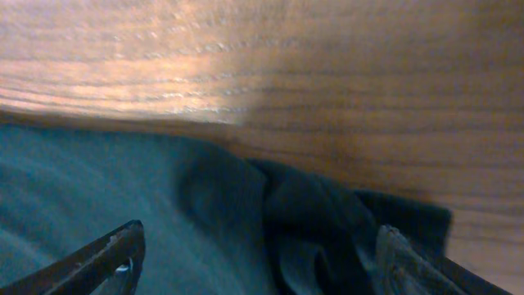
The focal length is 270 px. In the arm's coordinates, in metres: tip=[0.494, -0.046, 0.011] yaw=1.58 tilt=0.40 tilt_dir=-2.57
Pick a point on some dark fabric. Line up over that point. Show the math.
Dark fabric: pixel (259, 229)
Where the gripper would land: (262, 237)
Offset right in the image ≈ -0.001 m
Offset up in the image ≈ 0.003 m
Image right, in the arm's axes = (cos(yaw), sin(yaw)) = (cos(1.58), sin(1.58)) = (-0.009, 1.000)
Image up, in the arm's axes = (-sin(yaw), cos(yaw)) = (-1.000, -0.009)
Move = offset right × image right + offset up × image up = -0.001 × (-0.009, 1.000) + 0.003 × (-1.000, -0.009) = (-0.003, -0.001) m
Goal = tip + move = (0.494, -0.046) + (-0.003, -0.001) = (0.491, -0.047) m
Length of the move = √((-0.003)² + (-0.001)²) = 0.003 m
Lined up before moving (within 0.02 m)? 0.003 < 0.02, so yes
